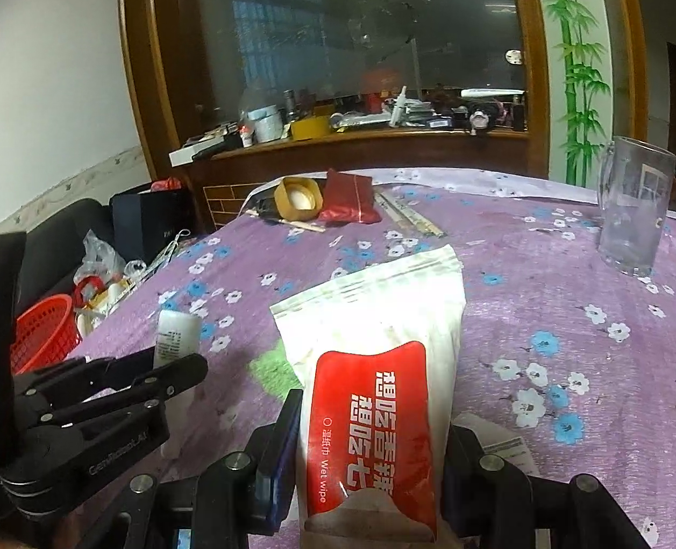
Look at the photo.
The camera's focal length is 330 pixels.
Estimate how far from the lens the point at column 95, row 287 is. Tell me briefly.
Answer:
35.8 inches from the camera.
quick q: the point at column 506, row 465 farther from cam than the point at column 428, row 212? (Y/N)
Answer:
N
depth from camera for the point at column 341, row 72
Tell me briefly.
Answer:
I'd say 34.1 inches.
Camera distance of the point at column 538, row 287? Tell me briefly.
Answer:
10.9 inches, roughly.
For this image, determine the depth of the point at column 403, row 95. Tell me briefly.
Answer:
Roughly 28.1 inches from the viewpoint.
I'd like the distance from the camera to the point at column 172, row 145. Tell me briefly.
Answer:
45.5 inches.
